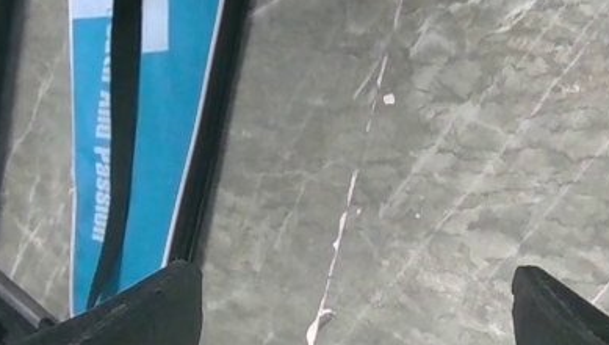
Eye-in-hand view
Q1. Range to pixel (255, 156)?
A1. 412 millimeters

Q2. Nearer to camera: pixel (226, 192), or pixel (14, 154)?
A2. Pixel (226, 192)

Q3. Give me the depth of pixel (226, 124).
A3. 429 millimeters

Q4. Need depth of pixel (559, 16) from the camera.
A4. 286 millimeters

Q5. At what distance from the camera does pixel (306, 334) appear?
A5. 390 millimeters

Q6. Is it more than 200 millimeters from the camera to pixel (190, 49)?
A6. Yep

